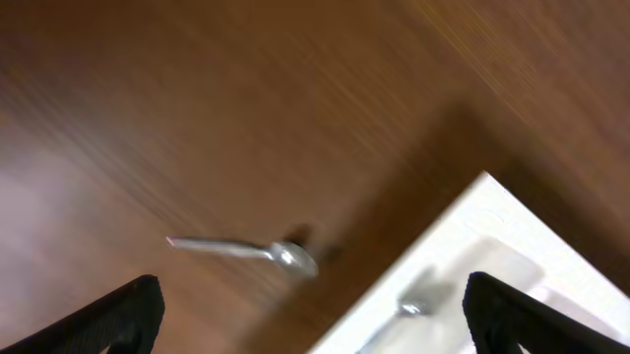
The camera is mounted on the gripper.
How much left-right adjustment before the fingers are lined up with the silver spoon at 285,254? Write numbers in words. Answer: three centimetres left
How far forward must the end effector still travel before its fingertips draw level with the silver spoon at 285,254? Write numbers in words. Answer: sixteen centimetres
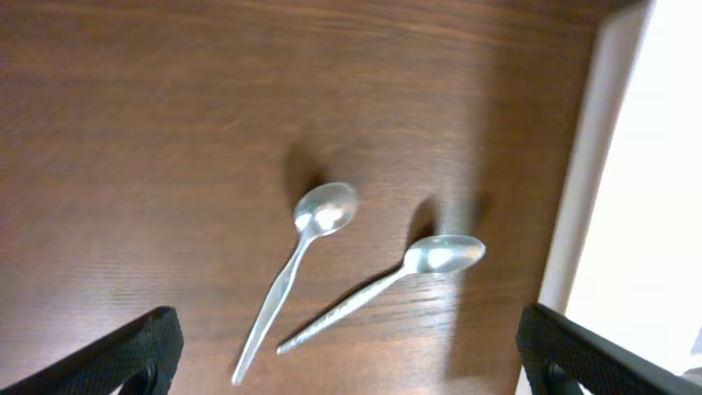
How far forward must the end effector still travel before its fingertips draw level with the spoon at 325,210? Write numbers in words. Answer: eight centimetres
